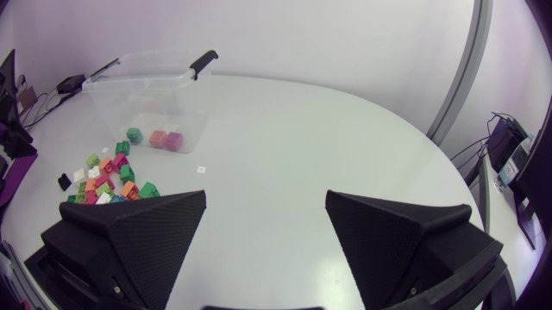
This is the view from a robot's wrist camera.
**Nearer to camera: point column 341, row 207, or point column 259, row 276?
A) point column 341, row 207 B) point column 259, row 276**
A) point column 341, row 207

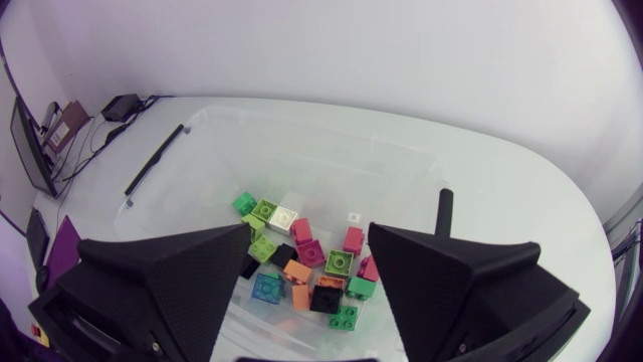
**Nearer to camera: point column 231, row 216, or point column 286, row 187?
A) point column 286, row 187 B) point column 231, row 216**
A) point column 286, row 187

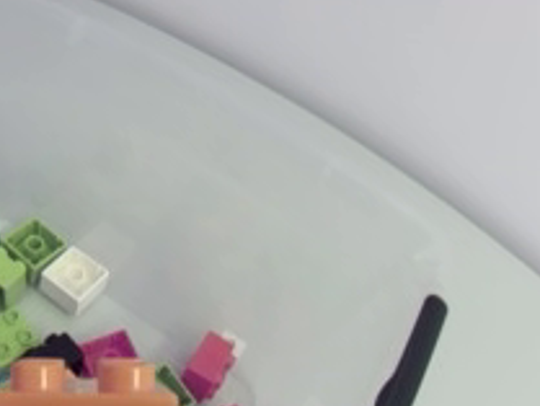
**Nearer to camera: point column 515, row 265, or point column 293, row 293?
A) point column 293, row 293 B) point column 515, row 265**
A) point column 293, row 293

